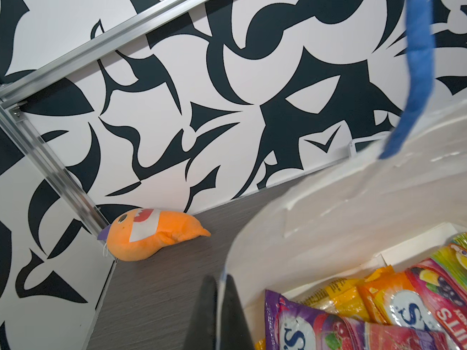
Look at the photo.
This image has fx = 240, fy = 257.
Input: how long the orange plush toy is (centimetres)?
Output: 19 centimetres
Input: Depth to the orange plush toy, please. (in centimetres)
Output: 49 centimetres
